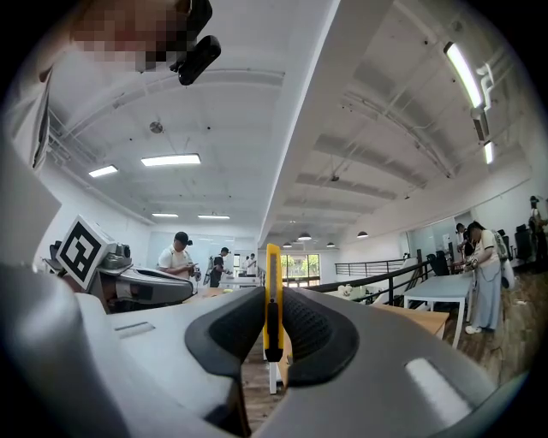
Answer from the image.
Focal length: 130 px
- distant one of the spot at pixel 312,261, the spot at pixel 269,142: spot at pixel 312,261
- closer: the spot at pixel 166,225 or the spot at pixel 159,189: spot at pixel 159,189
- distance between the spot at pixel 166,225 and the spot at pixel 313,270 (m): 8.40
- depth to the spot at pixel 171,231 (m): 5.13
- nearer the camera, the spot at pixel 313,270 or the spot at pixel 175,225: spot at pixel 175,225
